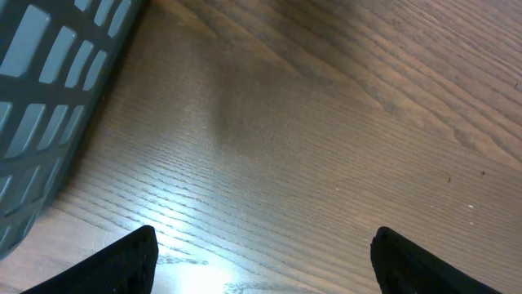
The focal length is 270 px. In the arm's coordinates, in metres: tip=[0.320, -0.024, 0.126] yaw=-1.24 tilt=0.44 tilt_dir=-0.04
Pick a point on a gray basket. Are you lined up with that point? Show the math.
Gray basket: pixel (62, 35)
Going straight down, the gripper lands at: (234, 177)
Error right in the picture ≈ -0.082 m
Error up in the picture ≈ 0.080 m
Picture right, in the arm's axes = (cos(yaw), sin(yaw)) = (cos(-1.24), sin(-1.24)) = (0.325, -0.946)
Picture up, in the arm's axes = (-sin(yaw), cos(yaw)) = (0.946, 0.325)
Move = error right × picture right + error up × picture up = -0.082 × (0.325, -0.946) + 0.080 × (0.946, 0.325) = (0.049, 0.104) m
Goal = tip + move = (0.320, -0.024) + (0.049, 0.104) = (0.369, 0.080) m
Distance to move = √(0.049² + 0.104²) = 0.115 m
Lined up (within 0.02 m)? 0.115 ≥ 0.02, so no
